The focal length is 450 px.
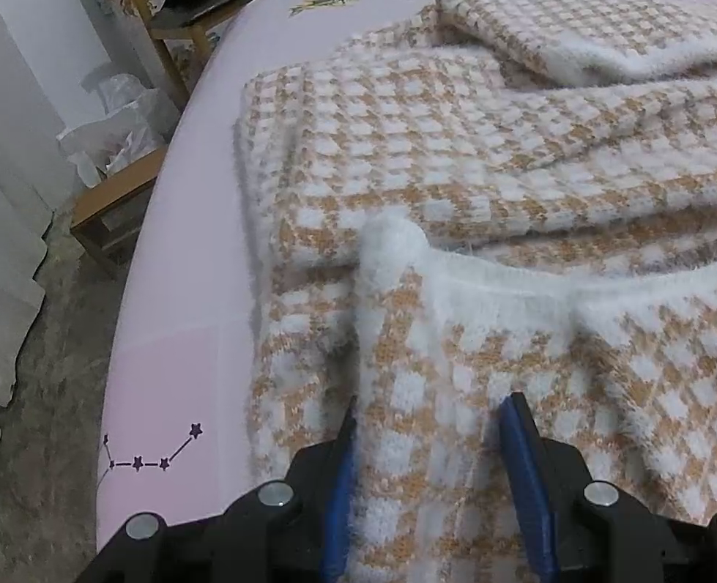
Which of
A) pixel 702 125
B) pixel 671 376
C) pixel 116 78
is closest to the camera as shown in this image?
pixel 671 376

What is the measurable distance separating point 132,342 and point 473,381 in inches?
5.94

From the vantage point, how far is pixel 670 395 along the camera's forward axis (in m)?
0.095

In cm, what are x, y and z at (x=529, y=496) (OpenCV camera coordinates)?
(3.3, 4.1, 7.9)

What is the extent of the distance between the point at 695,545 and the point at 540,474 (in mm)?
36

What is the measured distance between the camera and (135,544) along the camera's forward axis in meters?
0.066

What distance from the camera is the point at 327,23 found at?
32.8cm

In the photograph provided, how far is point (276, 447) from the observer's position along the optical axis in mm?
123

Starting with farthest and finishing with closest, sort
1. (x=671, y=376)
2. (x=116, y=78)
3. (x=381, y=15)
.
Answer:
1. (x=116, y=78)
2. (x=381, y=15)
3. (x=671, y=376)

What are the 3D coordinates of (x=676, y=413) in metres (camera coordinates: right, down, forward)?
(0.081, 0.032, 0.092)

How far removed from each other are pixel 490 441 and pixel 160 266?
6.74 inches

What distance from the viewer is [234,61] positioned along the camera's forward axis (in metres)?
0.326

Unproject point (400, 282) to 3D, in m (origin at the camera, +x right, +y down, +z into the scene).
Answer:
(0.011, -0.002, 0.118)

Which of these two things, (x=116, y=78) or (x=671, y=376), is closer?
(x=671, y=376)

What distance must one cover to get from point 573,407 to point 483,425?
0.082 feet

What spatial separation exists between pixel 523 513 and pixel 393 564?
3.4 cm

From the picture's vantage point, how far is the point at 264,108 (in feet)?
0.716

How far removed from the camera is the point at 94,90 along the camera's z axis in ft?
3.977

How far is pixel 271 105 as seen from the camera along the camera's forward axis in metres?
0.217

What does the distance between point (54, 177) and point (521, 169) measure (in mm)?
1545

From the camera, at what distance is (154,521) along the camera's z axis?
7.2 centimetres

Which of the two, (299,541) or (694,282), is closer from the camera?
(299,541)

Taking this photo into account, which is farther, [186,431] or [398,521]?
[186,431]
